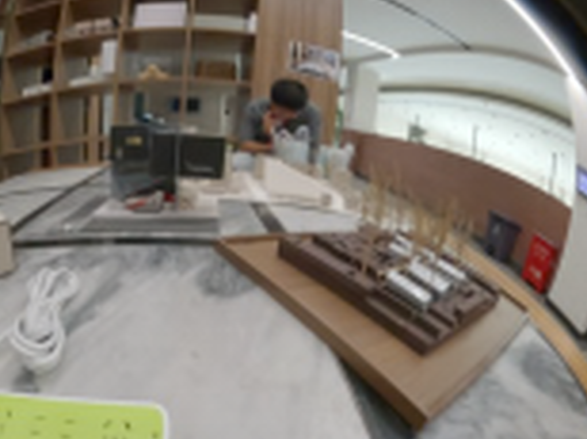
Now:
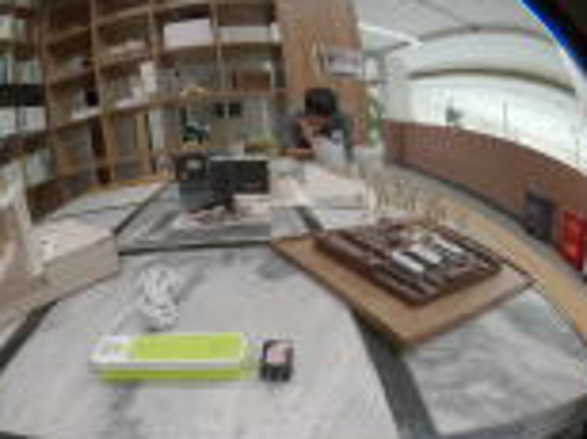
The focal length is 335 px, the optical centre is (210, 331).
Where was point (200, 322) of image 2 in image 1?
[101, 365]
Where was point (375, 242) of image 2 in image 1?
[364, 255]
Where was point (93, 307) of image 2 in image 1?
out of view
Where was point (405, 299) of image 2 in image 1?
[411, 342]
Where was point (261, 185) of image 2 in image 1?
[213, 169]
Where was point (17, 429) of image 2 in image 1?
out of view
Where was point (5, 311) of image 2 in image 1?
out of view
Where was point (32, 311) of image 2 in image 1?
out of view
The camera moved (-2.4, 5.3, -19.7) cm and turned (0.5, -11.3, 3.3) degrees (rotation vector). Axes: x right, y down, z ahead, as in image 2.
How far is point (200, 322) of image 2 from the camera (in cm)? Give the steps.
Same point in image 1: (101, 365)
Lens distortion: small
Corrected for the turn = (101, 365) rotated by (-0.5, 11.3, -3.3) degrees = (173, 371)
Disparity in y = 371 − 322 = 49 px
Pixels from centre = 371 − 331 = 40 px
Depth = (focal length × move down − pixels from centre × move ahead) / disparity = (335 × 5.3 − 40 × (-19.7)) / 49 = (1775.5 − (-788)) / 49 = 2563.5 / 49 = 52.3 cm
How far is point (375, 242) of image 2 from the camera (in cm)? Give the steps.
Same point in image 1: (364, 255)
Lens distortion: too large to triangulate
Estimated depth ≈ 63.1 cm
